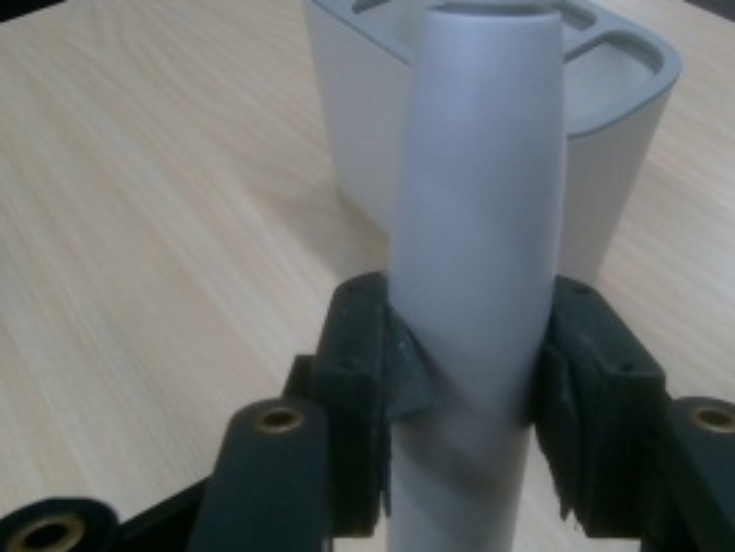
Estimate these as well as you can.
Give me the direct distance from the point at (428, 214) to the point at (550, 373). (Unit: centimeters) Answer in a sentence.
Answer: The vector from the point at (428, 214) to the point at (550, 373) has a length of 3 cm.
So how far away from us is the point at (592, 56) in this picture, in centimeters? Answer in a sentence.
Answer: The distance between the lens and the point at (592, 56) is 21 cm.
Calculate the distance from the point at (425, 364) to the point at (334, 431). (Unit: centimeters) Answer in a sentence.
Answer: Measured in 3D, the distance from the point at (425, 364) to the point at (334, 431) is 2 cm.
Compute the depth of the point at (428, 214) in camera coordinates. (Unit: centimeters) Tell me briefly.
Answer: The point at (428, 214) sits 8 cm from the camera.
What's the distance from my viewpoint to the point at (425, 364), in centimeters? Answer in a sentence.
Answer: From where the picture was taken, the point at (425, 364) is about 9 cm away.
Do you think the point at (159, 81) or the point at (334, 431) is closer to the camera? Answer in a sentence.
Answer: Between the point at (159, 81) and the point at (334, 431), the one more in the foreground is the point at (334, 431).
Depth estimate for the point at (87, 264), please. (Unit: centimeters) Tell me briefly.
Answer: The depth of the point at (87, 264) is 31 cm.
